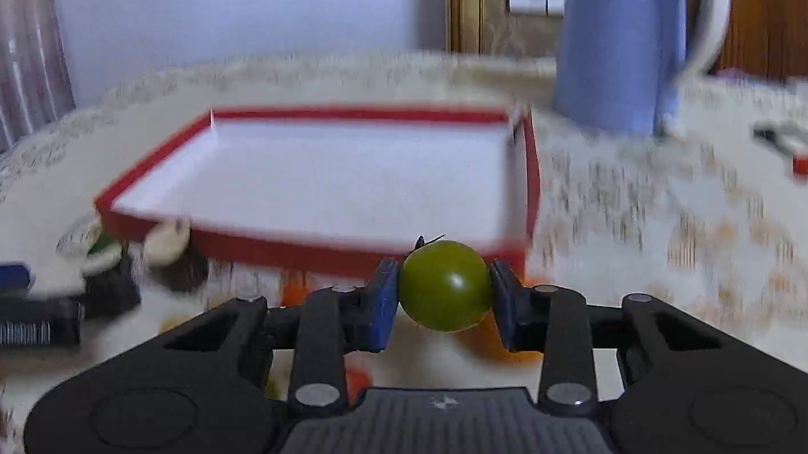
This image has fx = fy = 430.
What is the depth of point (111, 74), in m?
0.968
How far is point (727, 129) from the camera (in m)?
0.428
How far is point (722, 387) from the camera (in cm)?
5.0
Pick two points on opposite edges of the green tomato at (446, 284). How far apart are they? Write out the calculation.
True size: about 2.9 cm
Opposite edges: (428, 328), (464, 244)
Size in pixels = sqrt((464 - 428)^2 + (328 - 244)^2) = 91 px
